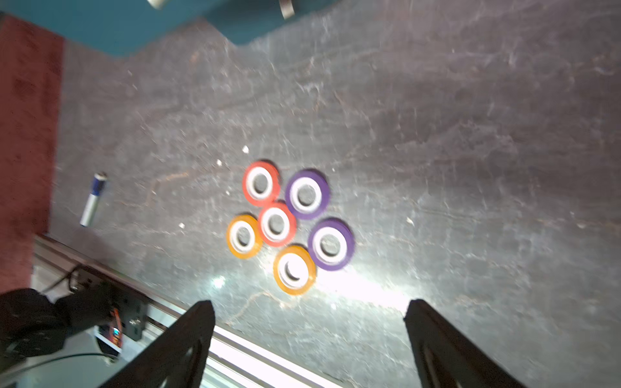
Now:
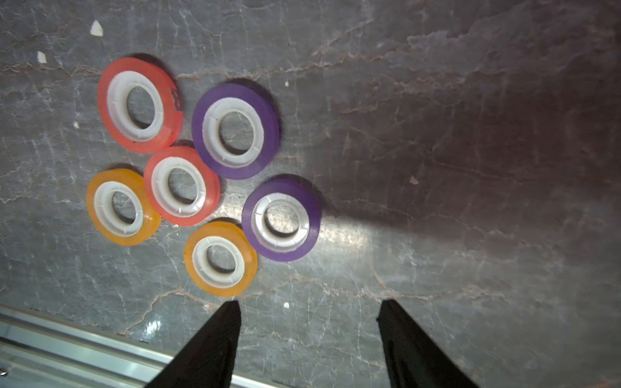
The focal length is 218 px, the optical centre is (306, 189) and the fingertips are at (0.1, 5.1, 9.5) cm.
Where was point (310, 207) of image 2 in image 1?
[347, 236]
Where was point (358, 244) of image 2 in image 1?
[378, 262]
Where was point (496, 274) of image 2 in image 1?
[480, 287]
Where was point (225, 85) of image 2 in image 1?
[302, 172]
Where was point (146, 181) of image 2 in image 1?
[258, 221]
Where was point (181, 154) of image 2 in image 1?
[278, 206]
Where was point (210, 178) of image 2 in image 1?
[291, 220]
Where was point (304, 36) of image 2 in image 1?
[342, 147]
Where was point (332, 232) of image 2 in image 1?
[361, 253]
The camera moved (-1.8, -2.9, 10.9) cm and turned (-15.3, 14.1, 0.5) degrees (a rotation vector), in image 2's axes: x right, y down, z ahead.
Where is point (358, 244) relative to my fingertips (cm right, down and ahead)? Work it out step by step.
Match in image 1: (378, 262)
Lens distortion: small, but non-square pixels can throw off triangulation
Estimated depth ≈ 15.0 cm
Right of the camera ≈ 3.6 cm
Down from the camera ≈ 3.5 cm
Offset = (right, down, depth) - fingertips = (3.6, 3.5, 15.0) - (0.1, 5.1, 9.5) = (3.5, -1.6, 5.5) cm
Between the fingers? no
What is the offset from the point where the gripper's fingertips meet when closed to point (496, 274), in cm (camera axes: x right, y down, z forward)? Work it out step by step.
Match in image 1: (480, 287)
Lens distortion: small
Corrected for the turn = (480, 287) rotated by (15.3, -14.1, -0.5) degrees = (397, 214)
Shift in x = 397 - 496 = -99 px
Pixels from centre = 397 - 306 = 91 px
Depth = (focal length * move right - pixels from centre * move ahead) / shift = (218 * (-1.8) - 91 * 10.9) / (-99) = (-392.4 - 991.9) / (-99) = -1384.3 / (-99) = 14.0 cm
Right of the camera ≈ 12.3 cm
Down from the camera ≈ 5.0 cm
Offset = (right, down, depth) - fingertips = (12.3, 5.0, 14.0) - (0.1, 5.1, 9.5) = (12.2, -0.1, 4.5) cm
Between the fingers? no
